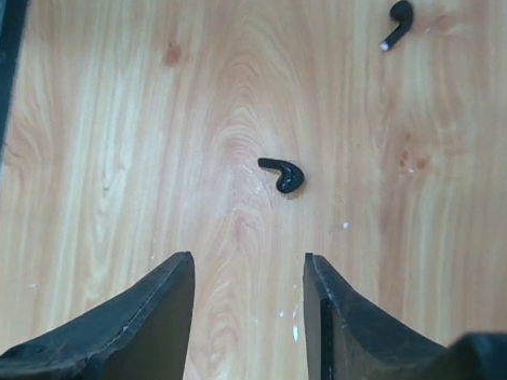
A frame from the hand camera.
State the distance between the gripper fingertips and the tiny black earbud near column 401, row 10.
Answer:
approximately 22.3 cm
